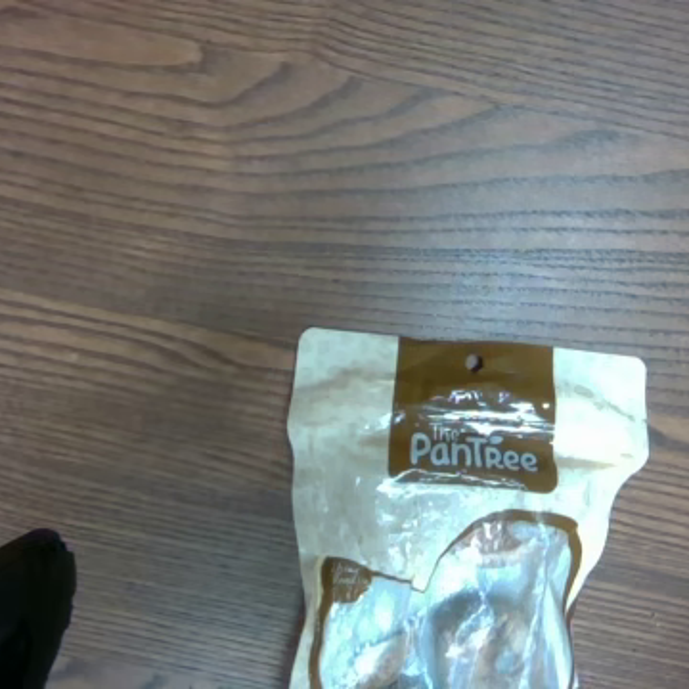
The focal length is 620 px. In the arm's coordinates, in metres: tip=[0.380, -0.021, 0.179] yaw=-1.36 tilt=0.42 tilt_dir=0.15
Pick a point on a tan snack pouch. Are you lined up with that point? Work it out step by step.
Tan snack pouch: pixel (473, 443)
Spot straight below the gripper: (379, 414)
Gap right in the picture ≈ 0.039 m
Gap up in the picture ≈ -0.012 m
Picture right, in the arm's axes = (cos(yaw), sin(yaw)) = (cos(-1.36), sin(-1.36)) = (0.209, -0.978)
Picture up, in the arm's axes = (-sin(yaw), cos(yaw)) = (0.978, 0.209)
Move = gap right × picture right + gap up × picture up = 0.039 × (0.209, -0.978) + (-0.012) × (0.978, 0.209) = (-0.004, -0.041) m
Target = tip + move = (0.380, -0.021) + (-0.004, -0.041) = (0.376, -0.062) m
Distance to move = √((-0.004)² + (-0.041)²) = 0.041 m
Lined up (within 0.02 m)? 0.041 ≥ 0.02, so no
